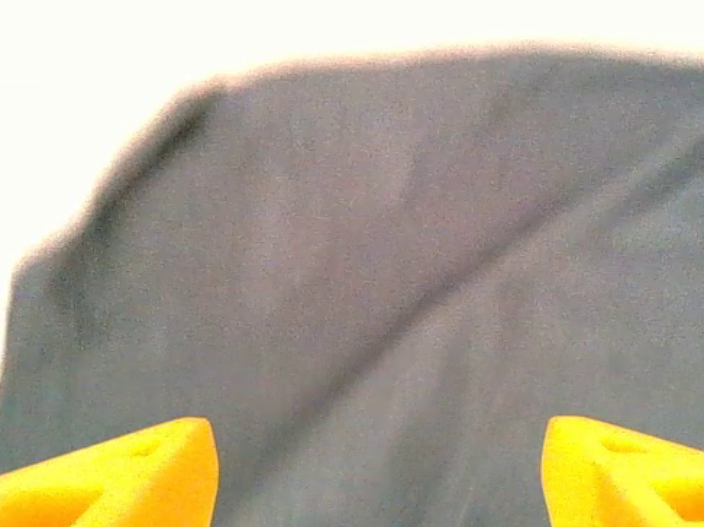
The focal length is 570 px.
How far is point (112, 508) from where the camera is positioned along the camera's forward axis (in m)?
0.066

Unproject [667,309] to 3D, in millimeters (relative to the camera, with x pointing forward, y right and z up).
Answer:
(244, 138, -20)

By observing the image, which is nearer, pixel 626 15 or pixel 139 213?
pixel 139 213

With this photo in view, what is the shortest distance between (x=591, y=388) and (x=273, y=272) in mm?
137

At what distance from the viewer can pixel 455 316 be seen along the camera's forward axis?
0.231m

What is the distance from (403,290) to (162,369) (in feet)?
0.316

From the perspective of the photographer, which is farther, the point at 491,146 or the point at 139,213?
the point at 491,146

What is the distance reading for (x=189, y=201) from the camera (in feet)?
0.761

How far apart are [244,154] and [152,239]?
5.2cm

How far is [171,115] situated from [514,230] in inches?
6.15

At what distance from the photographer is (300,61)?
0.259m

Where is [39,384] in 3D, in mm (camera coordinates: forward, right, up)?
(205, -110, -42)

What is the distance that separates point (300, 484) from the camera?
0.676 feet

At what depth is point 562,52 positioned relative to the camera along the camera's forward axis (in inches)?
11.00

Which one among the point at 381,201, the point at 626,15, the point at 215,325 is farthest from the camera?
the point at 626,15

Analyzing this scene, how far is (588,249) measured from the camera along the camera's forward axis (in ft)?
0.814

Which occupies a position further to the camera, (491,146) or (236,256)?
(491,146)

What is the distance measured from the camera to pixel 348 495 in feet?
0.679

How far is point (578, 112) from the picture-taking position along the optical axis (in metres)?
0.270

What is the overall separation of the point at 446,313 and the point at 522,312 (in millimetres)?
32

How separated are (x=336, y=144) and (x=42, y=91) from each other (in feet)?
0.412

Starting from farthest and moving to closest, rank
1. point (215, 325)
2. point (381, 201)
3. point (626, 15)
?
point (626, 15)
point (381, 201)
point (215, 325)

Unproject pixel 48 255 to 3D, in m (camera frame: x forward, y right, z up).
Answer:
(0.219, -0.115, 0.003)
